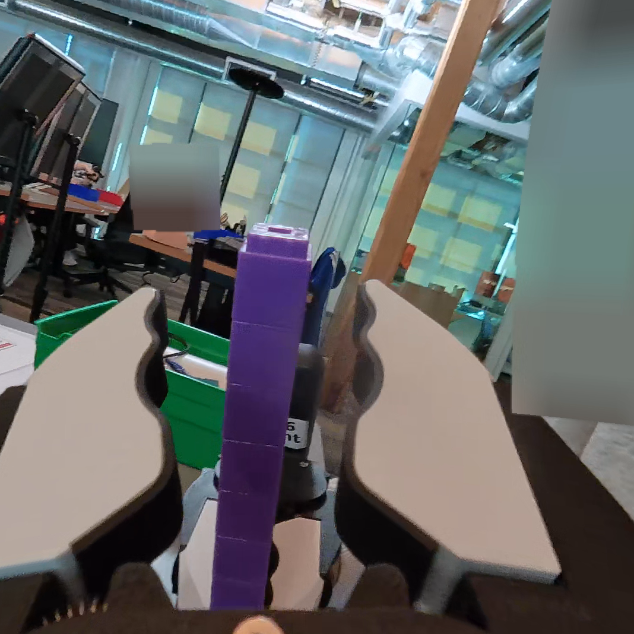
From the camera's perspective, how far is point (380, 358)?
9.9cm

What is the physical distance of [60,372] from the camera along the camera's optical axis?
0.09 meters

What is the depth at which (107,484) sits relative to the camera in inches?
2.68

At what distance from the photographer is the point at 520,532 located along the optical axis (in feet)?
0.22

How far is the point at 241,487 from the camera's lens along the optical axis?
15.4cm

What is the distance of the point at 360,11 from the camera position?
456.2cm

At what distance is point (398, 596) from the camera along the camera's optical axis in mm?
59

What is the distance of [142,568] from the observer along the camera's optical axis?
5.8cm

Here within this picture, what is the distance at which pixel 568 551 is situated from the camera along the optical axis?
0.07 m

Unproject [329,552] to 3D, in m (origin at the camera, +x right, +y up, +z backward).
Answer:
(0.004, -0.125, -0.252)
